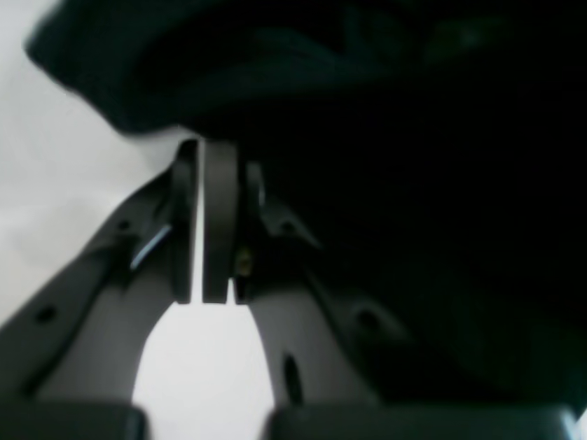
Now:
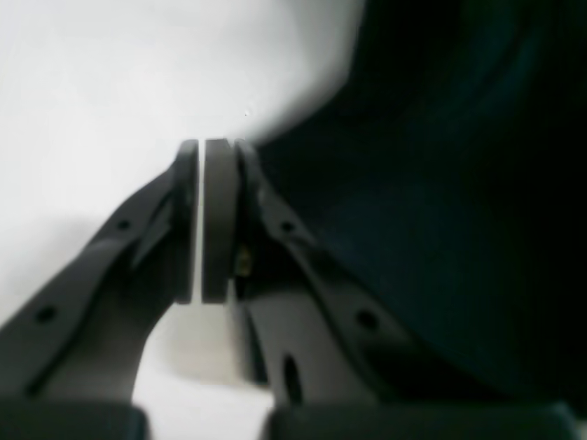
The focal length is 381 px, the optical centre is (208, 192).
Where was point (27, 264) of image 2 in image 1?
[108, 195]
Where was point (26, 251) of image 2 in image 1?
[107, 181]
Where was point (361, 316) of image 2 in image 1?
on the gripper
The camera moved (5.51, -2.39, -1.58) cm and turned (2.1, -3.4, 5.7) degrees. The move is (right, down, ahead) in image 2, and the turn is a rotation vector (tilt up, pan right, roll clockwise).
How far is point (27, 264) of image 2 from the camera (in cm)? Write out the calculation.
Match in image 1: (108, 195)
Lens distortion: small
Without the rotation = (108, 195) rotated by (-2.1, 3.4, -5.7) degrees = (133, 218)
Shift in x = 133 − 27 = 106 px
Pixels from centre = 133 − 208 = -75 px
Depth = (focal length × move right − pixels from centre × move ahead) ÷ shift = (381 × 5.51 − (-75) × (-1.58)) ÷ 106 = (2099.31 − 118.5) ÷ 106 = 1980.81 ÷ 106 = 18.7 cm
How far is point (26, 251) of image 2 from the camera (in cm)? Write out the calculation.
Match in image 1: (107, 181)
Lens distortion: small
Without the rotation = (107, 181) rotated by (-2.1, 3.4, -5.7) degrees = (131, 204)
Shift in x = 131 − 26 = 105 px
Pixels from centre = 131 − 208 = -77 px
Depth = (focal length × move right − pixels from centre × move ahead) ÷ shift = (381 × 5.51 − (-77) × (-1.58)) ÷ 105 = (2099.31 − 121.66) ÷ 105 = 1977.65 ÷ 105 = 18.8 cm
